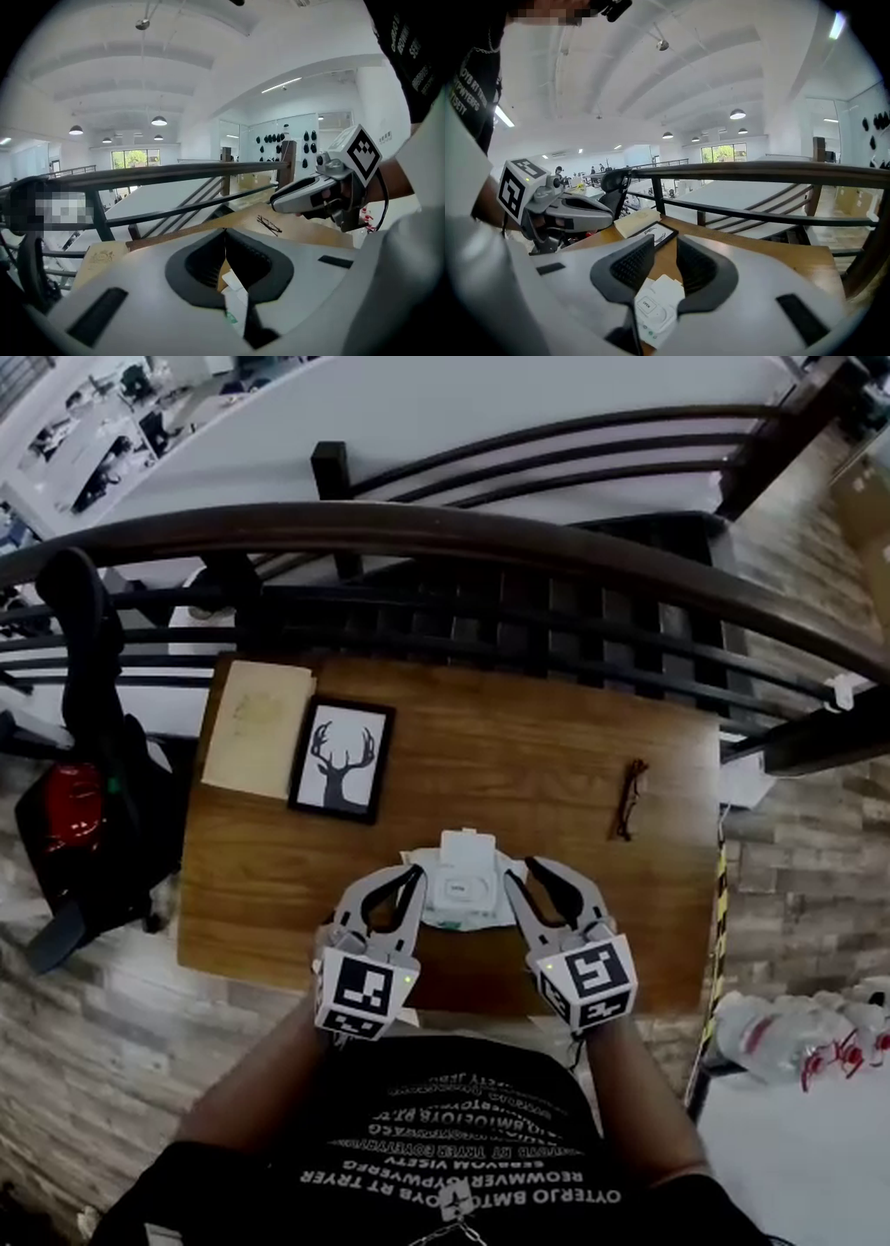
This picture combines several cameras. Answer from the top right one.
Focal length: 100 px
Prompt: As seen in the photo, which lies farther from the camera: the point at (x=693, y=277) or the point at (x=730, y=102)?
Response: The point at (x=730, y=102) is the farther one.

Prompt: Could you work out the distance between the point at (x=710, y=175) and the point at (x=614, y=255)? In cm, please.
Response: It comes to 46.1 cm.

Prompt: what is distance of the point at (x=710, y=175) to the camera
In cm, please.
Response: Close to 45.3 cm.

Prompt: Is the point at (x=614, y=255) nearer the camera than the point at (x=646, y=103), or is it the reverse?
Response: That's the point at (x=614, y=255).

